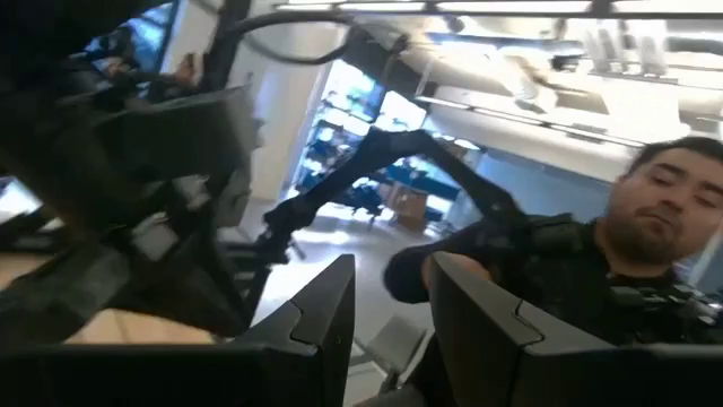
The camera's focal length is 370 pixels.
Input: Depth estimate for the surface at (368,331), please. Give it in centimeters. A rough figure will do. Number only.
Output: 259
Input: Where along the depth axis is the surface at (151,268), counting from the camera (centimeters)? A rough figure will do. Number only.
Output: 18
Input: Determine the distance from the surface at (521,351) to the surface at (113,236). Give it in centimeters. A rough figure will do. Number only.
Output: 18
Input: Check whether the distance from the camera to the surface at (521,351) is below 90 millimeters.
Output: Yes.
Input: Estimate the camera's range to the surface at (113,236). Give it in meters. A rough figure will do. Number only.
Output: 0.17
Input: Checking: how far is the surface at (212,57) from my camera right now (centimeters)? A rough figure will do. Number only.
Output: 62
